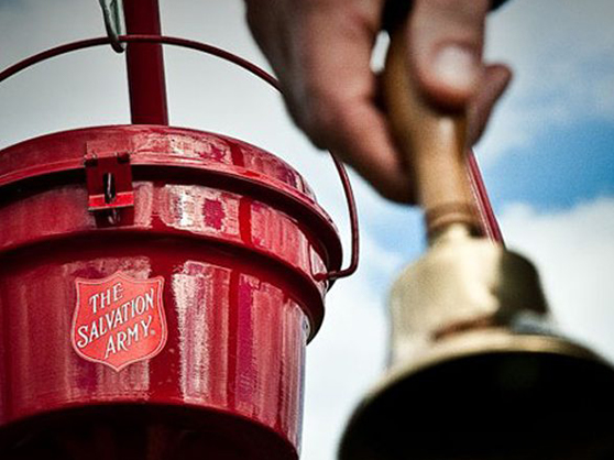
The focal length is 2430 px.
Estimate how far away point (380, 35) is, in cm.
98.3
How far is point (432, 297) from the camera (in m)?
0.971
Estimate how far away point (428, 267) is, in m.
0.981
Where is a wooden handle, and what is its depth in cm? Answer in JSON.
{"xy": [428, 144], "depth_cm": 96.1}
